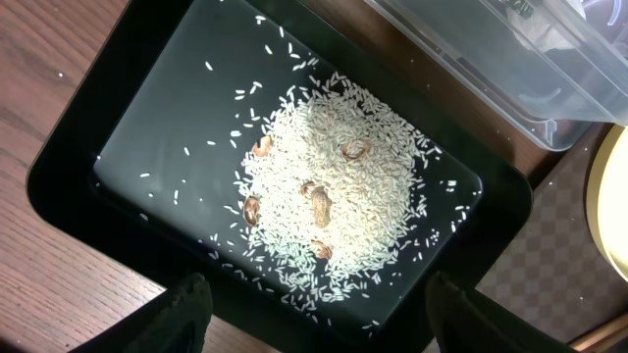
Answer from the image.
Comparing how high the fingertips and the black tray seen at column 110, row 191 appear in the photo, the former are lower.
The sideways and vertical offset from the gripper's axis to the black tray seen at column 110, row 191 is 144 mm to the left and 34 mm down.
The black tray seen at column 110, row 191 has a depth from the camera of 221 mm.
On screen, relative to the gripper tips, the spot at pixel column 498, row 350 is lower.
